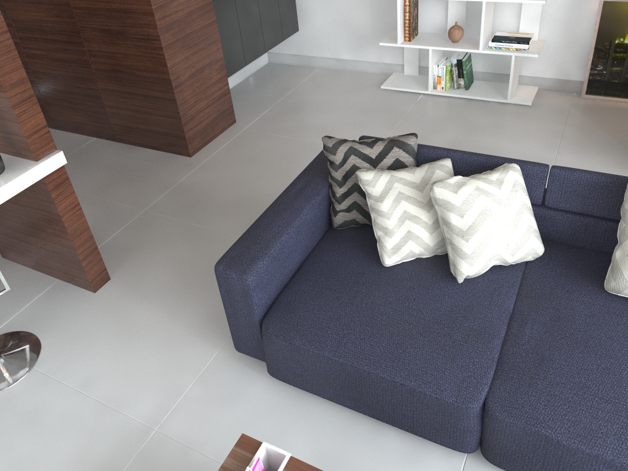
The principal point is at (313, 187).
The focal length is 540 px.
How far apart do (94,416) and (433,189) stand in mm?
1574

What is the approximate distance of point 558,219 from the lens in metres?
2.17

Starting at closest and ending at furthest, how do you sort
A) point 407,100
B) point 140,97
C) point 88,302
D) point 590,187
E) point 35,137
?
point 590,187, point 35,137, point 88,302, point 140,97, point 407,100

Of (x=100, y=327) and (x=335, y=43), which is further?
(x=335, y=43)

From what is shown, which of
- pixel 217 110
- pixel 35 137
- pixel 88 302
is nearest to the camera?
pixel 35 137

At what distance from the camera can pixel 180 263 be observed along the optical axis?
2.81m

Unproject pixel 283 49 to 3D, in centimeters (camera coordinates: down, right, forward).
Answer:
(-127, -28, 499)

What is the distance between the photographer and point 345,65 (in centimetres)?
477

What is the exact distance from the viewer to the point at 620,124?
3551mm

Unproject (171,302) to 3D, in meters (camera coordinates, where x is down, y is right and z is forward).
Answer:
(0.55, -0.68, 2.58)

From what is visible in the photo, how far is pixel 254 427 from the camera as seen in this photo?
199 cm

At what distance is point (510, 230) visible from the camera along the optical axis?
2.04m

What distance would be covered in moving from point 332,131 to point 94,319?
6.66ft

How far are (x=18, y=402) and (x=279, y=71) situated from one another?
11.3 feet

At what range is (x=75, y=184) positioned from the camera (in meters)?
3.59

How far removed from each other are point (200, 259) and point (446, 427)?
1.52 metres

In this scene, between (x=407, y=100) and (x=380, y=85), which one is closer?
(x=407, y=100)

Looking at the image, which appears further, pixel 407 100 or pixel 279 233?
pixel 407 100

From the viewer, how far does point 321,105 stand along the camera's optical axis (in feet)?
13.9

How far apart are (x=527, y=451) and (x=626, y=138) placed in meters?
2.46

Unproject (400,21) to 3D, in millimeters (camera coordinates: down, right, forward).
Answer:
(-1230, 643, 4013)

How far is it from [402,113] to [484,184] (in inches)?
78.0

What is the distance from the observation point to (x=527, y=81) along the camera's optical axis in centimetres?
410
